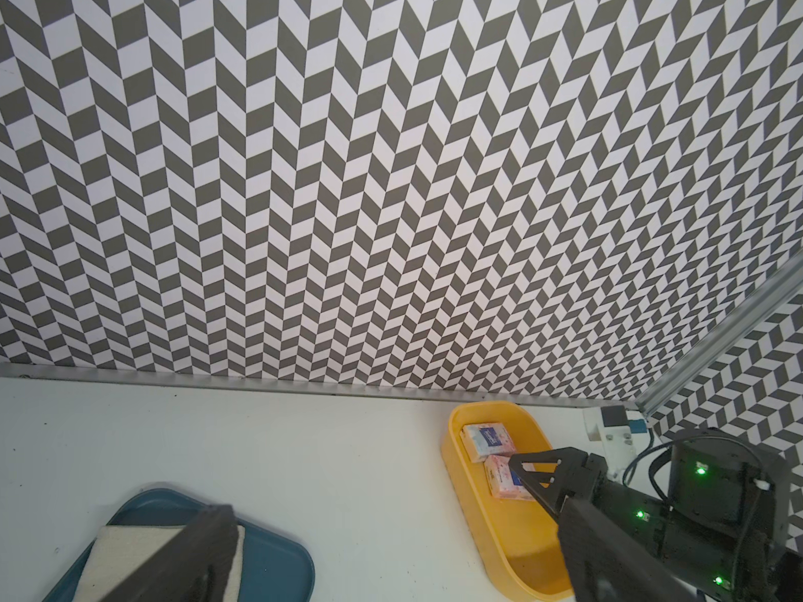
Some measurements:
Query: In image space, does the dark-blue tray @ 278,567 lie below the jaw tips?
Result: Yes.
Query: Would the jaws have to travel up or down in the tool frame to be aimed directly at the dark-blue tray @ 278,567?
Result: Move the gripper down.
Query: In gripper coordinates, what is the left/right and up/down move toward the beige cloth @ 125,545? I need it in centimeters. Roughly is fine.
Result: Go 25 centimeters to the left and 27 centimeters down.
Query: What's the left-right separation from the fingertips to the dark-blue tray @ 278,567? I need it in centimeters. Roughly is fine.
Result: That's 10 centimeters to the left.
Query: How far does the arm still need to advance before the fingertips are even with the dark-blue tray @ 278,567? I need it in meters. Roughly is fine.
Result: Approximately 0.16 meters.
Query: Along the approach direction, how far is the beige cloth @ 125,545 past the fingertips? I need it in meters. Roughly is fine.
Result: 0.14 meters in the pointing direction.
